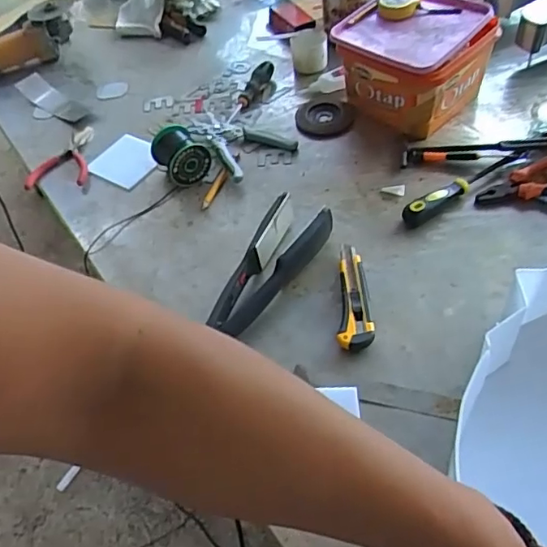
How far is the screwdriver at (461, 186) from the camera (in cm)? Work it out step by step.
Edges: (405, 225), (523, 151)
Actual size across the view ≈ 20.2 cm
Size in the image = √((523 - 405)² + (225 - 151)²) = 139 px
Focal length ≈ 570 px
Depth = focal length × actual size / size in the image = 570 × 20.2 / 139 = 82.8 cm
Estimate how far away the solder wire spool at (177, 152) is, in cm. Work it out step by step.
Edges: (157, 132), (203, 178)
Actual size across the view ≈ 10.3 cm
Size in the image = √((203 - 157)² + (178 - 132)²) = 65 px
Depth = focal length × actual size / size in the image = 570 × 10.3 / 65 = 90.3 cm
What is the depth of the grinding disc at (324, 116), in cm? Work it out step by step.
Edges: (295, 119), (354, 119)
Actual size across the view ≈ 10.1 cm
Size in the image = 354 - 295 = 59 px
Depth = focal length × actual size / size in the image = 570 × 10.1 / 59 = 97.6 cm
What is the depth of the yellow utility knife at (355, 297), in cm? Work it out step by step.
Edges: (354, 247), (350, 352)
Actual size across the view ≈ 13.2 cm
Size in the image = √((354 - 350)² + (352 - 247)²) = 105 px
Depth = focal length × actual size / size in the image = 570 × 13.2 / 105 = 71.7 cm
